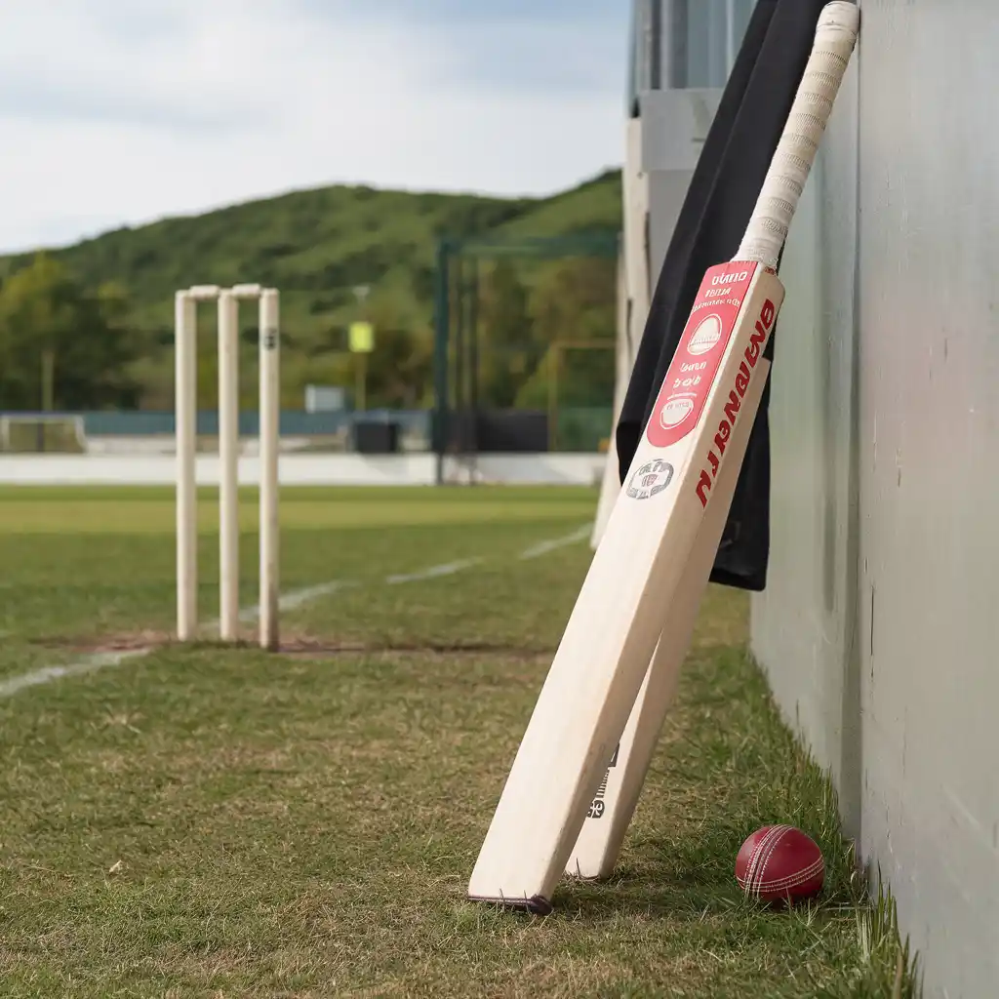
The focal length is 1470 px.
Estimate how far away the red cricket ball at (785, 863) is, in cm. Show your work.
Edges: (734, 865), (824, 865)
Physical span ≈ 14.0 cm
Span in pixels = 824 - 734 = 90 px
Distance = focal length · physical span / span in pixels = 1470 · 14.0 / 90 = 228.7 cm
